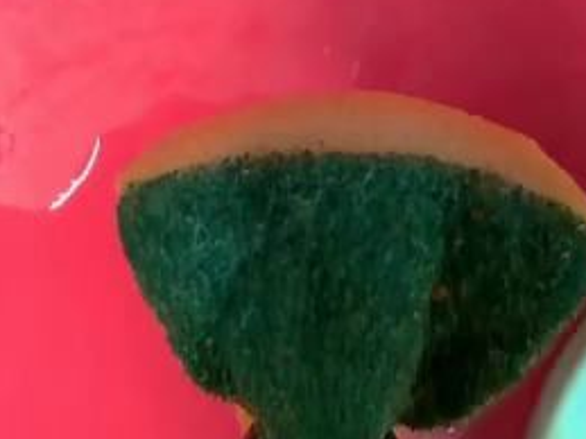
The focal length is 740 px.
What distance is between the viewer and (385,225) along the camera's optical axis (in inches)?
3.00

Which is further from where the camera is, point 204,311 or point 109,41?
point 109,41

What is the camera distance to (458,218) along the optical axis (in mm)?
79

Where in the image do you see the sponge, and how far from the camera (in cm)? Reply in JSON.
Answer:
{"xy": [358, 279], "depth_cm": 7.5}

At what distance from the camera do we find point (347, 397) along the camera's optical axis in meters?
0.075

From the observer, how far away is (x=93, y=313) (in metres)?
0.198

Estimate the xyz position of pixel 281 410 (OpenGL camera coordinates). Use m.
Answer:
(-0.001, -0.020, -0.077)

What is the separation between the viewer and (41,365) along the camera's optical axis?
7.79 inches

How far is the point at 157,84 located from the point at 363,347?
0.130 m

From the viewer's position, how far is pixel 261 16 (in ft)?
0.627

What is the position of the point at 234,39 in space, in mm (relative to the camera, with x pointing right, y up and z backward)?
(-15, 47, -191)

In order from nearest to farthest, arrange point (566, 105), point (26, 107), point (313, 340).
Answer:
point (313, 340), point (26, 107), point (566, 105)

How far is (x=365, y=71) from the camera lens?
0.655 ft

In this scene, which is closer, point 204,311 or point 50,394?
point 204,311

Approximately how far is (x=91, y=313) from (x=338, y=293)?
5.37 inches

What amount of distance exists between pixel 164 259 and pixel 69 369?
130 millimetres

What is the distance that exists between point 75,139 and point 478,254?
0.439ft

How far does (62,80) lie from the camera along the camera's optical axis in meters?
0.185
